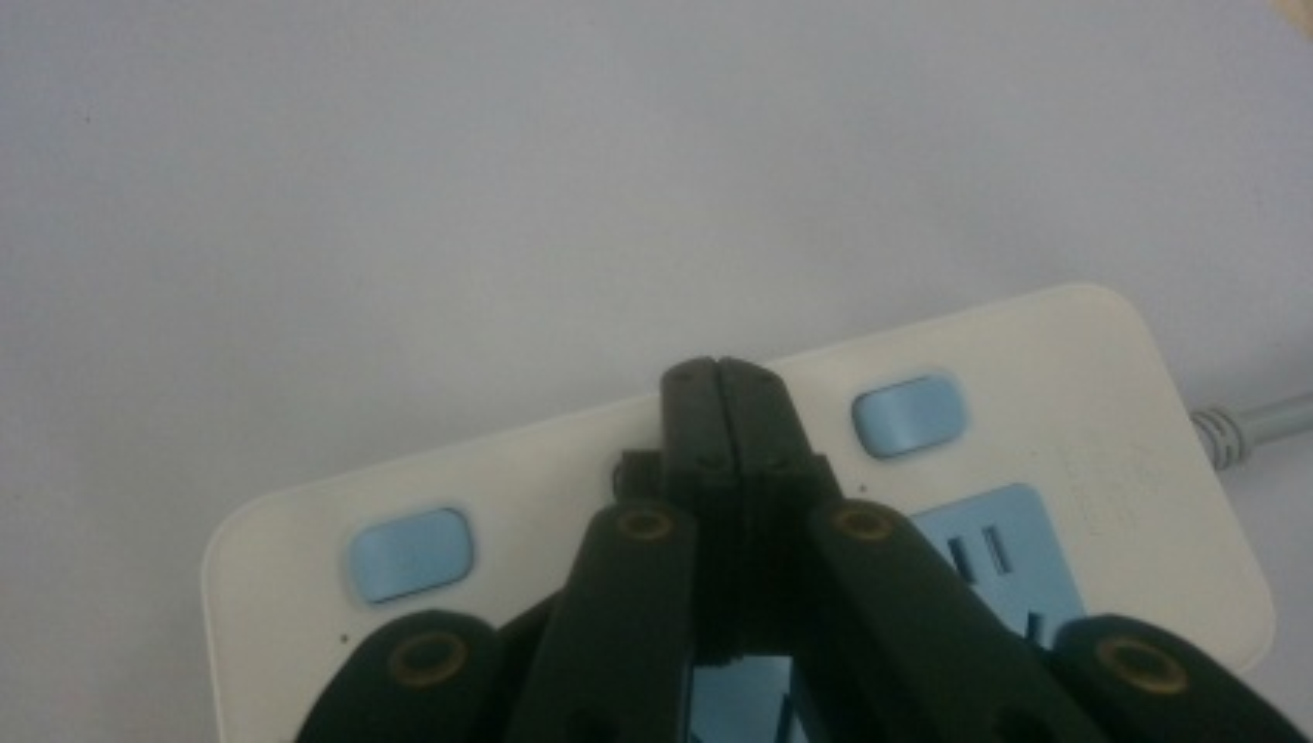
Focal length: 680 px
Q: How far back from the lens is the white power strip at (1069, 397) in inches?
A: approximately 4.6 in
